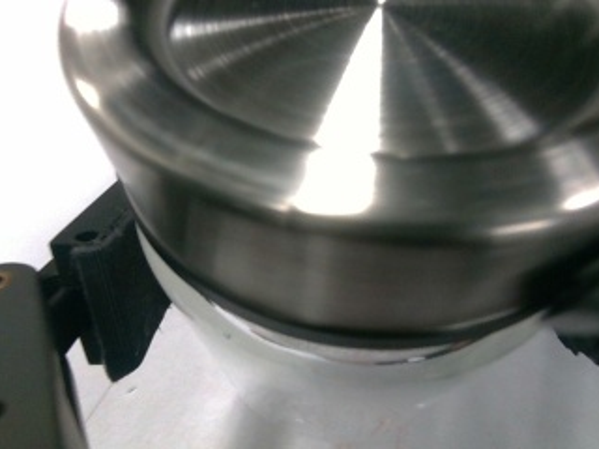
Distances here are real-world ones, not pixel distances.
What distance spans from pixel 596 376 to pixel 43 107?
1.072ft

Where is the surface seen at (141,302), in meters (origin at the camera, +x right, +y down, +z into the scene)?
(-0.033, 0.016, 0.087)

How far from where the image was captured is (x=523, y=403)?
17.0cm

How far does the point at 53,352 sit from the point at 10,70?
0.906 feet

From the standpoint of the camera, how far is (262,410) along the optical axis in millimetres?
165

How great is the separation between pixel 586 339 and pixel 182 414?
0.145 m

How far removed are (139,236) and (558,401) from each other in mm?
185

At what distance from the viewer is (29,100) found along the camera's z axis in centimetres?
25.0

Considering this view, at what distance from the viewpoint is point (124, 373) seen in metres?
0.084

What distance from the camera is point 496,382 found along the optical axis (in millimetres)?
174

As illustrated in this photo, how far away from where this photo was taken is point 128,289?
0.269 feet

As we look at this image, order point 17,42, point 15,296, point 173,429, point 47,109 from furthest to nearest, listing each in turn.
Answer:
point 17,42, point 47,109, point 173,429, point 15,296

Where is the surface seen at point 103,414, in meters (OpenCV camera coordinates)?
(-0.077, 0.075, 0.163)

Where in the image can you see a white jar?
(343, 356)

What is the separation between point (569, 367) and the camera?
0.179 m

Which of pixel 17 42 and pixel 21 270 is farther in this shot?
pixel 17 42

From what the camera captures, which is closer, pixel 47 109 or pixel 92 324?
pixel 92 324

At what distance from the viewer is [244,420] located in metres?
0.164
